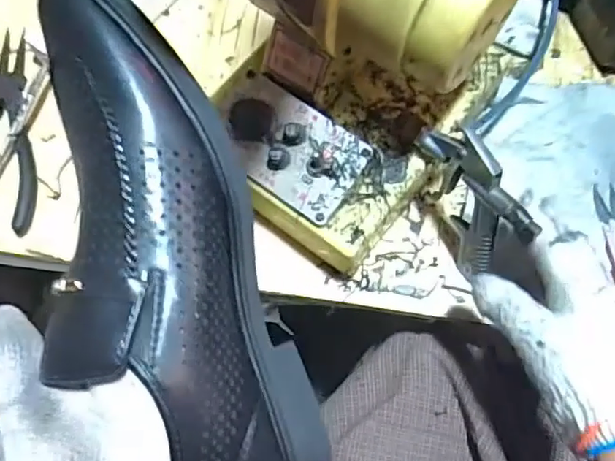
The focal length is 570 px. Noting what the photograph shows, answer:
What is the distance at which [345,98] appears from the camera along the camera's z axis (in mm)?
449

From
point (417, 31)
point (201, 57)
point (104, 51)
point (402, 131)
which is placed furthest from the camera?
point (201, 57)

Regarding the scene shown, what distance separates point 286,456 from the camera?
0.278m

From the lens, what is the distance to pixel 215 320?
26.4cm

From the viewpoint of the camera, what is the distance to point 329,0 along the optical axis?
327 mm

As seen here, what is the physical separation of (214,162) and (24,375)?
0.444 feet

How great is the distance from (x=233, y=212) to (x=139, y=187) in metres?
0.045

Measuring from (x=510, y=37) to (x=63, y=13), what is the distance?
39.5 centimetres

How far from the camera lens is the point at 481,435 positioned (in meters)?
0.422

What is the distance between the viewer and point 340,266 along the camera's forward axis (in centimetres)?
43.4

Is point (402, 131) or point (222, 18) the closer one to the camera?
point (402, 131)

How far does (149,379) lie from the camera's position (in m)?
0.245

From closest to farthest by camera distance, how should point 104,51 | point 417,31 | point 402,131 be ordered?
1. point 104,51
2. point 417,31
3. point 402,131

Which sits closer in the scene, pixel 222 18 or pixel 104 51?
pixel 104 51

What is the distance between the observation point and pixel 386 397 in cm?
44.3

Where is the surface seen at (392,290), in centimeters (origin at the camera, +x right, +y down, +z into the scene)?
(6.9, 4.9, 44.7)

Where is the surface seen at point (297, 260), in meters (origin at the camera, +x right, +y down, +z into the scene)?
(-0.006, 0.026, 0.464)

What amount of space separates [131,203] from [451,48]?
189 millimetres

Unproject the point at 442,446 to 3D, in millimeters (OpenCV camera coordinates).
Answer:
(110, 174, 438)

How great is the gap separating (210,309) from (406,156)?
22.1cm

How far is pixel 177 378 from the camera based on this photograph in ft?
0.820

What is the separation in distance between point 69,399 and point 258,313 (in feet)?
0.309

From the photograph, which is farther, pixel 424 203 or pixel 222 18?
pixel 222 18
